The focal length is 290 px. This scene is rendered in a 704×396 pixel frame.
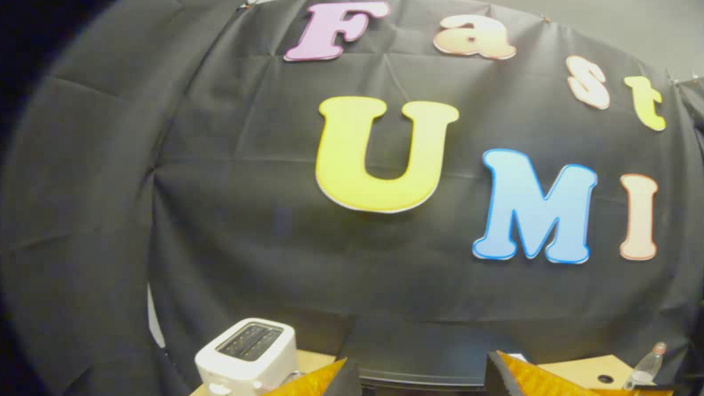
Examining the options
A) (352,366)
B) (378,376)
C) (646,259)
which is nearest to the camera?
(352,366)

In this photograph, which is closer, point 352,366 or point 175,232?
point 352,366

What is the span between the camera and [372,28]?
747 millimetres

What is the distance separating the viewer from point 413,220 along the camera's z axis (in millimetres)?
655

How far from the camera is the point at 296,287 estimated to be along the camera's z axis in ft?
2.296

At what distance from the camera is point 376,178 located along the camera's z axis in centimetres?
68.2

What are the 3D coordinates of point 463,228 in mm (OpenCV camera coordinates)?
(266, 80, 633)

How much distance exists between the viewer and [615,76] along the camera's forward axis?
1.904 feet

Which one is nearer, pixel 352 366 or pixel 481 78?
pixel 352 366

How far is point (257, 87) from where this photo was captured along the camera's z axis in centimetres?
76.2

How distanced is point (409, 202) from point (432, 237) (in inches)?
4.29

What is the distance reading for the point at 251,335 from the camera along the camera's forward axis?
48.7 cm

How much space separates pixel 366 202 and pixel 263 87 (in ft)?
1.651

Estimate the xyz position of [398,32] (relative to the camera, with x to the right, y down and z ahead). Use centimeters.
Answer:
(10.4, -59.0, 73.1)

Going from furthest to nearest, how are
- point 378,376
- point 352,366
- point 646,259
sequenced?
point 646,259 → point 378,376 → point 352,366

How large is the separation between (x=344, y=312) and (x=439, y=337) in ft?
0.941

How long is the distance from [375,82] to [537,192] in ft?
1.765

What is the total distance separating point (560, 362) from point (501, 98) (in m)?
0.910

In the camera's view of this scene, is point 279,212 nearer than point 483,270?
No

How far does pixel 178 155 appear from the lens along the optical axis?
76.8 cm

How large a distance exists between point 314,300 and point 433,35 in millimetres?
927

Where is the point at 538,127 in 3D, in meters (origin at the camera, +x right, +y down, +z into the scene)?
(0.480, -0.236, 0.620)

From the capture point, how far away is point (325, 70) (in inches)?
29.06
